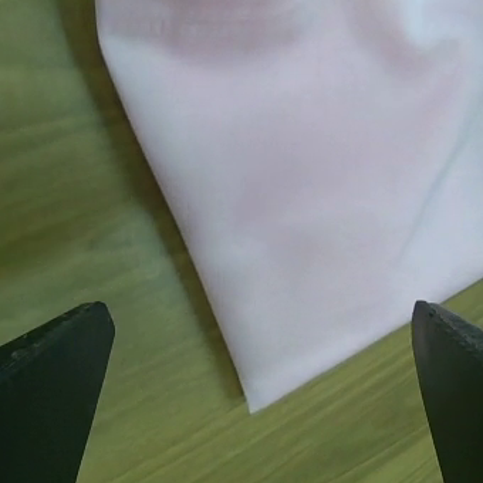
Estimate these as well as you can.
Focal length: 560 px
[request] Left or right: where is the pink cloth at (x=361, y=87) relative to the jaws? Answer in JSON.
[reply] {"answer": "right"}
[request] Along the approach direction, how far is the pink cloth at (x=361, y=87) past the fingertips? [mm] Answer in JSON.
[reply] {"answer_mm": 103}
